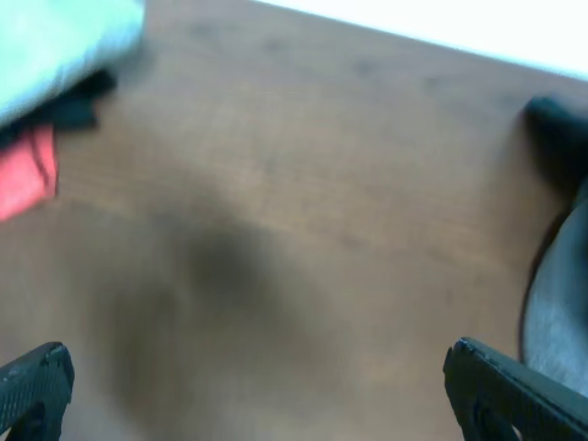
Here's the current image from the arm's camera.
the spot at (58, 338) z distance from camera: 24.0 centimeters.
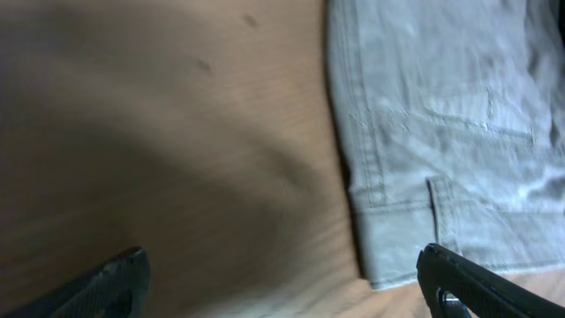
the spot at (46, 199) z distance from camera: 9.7 centimeters.
